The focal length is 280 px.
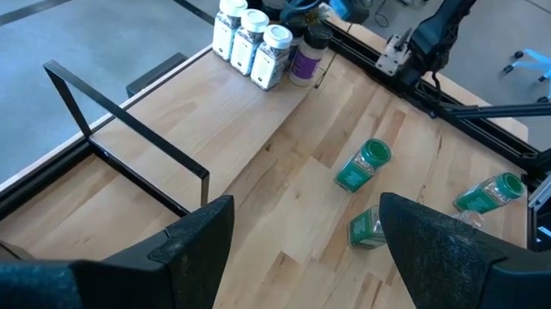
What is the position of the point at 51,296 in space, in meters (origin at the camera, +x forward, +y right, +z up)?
(0.036, -0.029, -0.018)

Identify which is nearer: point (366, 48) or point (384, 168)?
point (384, 168)

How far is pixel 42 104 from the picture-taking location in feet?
4.226

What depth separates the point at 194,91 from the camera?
1.572 feet

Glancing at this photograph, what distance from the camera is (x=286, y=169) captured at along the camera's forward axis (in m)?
0.500

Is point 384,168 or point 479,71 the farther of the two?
point 479,71

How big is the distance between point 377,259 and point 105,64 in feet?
5.331

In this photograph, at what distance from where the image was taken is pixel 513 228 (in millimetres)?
570

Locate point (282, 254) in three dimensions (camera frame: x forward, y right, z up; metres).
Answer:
(0.420, 0.010, -0.150)

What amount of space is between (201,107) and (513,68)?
3321mm

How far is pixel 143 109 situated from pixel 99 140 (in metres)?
0.078

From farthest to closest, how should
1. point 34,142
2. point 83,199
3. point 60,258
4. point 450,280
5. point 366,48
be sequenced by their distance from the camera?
1. point 34,142
2. point 366,48
3. point 83,199
4. point 60,258
5. point 450,280

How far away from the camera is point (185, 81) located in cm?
48.5

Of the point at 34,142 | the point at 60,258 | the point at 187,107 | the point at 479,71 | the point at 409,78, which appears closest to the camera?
the point at 60,258

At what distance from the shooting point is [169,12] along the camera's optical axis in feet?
6.024

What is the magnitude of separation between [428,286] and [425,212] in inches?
0.81

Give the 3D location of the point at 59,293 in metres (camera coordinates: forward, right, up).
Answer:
(0.036, -0.028, -0.018)

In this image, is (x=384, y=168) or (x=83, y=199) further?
(x=384, y=168)

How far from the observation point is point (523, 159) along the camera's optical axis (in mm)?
666

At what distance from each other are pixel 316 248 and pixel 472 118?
1.721 feet

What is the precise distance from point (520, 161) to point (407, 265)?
0.804 metres

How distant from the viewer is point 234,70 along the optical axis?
52.9 cm

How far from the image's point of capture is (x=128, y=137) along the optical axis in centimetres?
40.5
